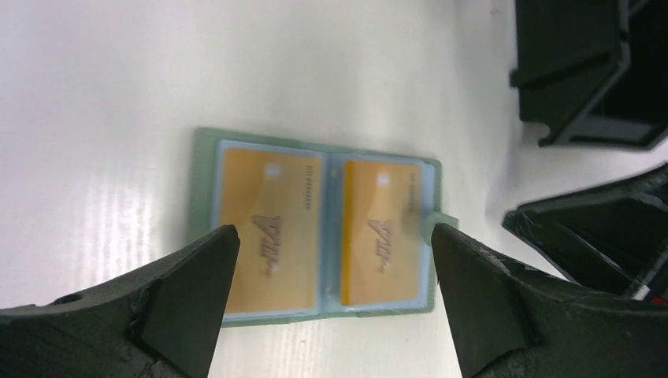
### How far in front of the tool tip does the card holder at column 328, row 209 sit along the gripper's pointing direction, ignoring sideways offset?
0.036 metres

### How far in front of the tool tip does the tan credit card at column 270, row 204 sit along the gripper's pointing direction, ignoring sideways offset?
0.031 metres

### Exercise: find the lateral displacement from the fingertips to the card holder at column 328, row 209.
left 0.004 metres

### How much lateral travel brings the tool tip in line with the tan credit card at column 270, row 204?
left 0.035 metres

